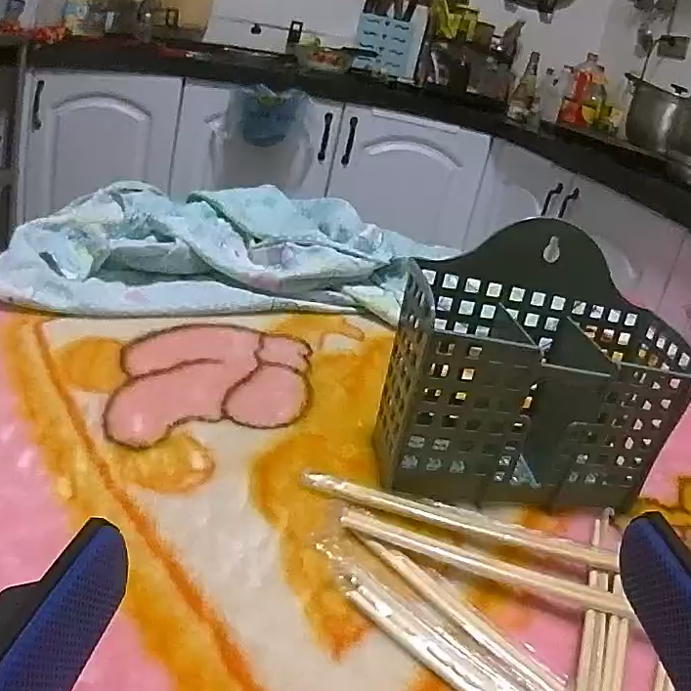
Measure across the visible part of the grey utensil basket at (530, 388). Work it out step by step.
True size ≈ 17.2 cm
Edge pixels: (516, 502), (574, 226)
Size in the image = sqrt((574 - 516)^2 + (502 - 226)^2) = 282 px
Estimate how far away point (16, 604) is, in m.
0.075
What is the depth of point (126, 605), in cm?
23.2
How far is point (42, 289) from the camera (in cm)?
44.1
